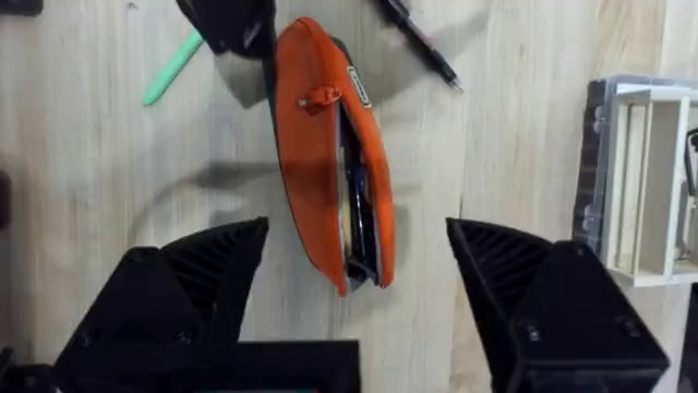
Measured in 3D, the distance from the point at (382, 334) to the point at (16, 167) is 14.4 inches.
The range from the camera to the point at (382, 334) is 16.4 inches.
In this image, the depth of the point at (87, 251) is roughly 13.9 inches.
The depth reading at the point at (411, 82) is 15.4 inches.
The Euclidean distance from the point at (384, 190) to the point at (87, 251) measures 10.6 inches.
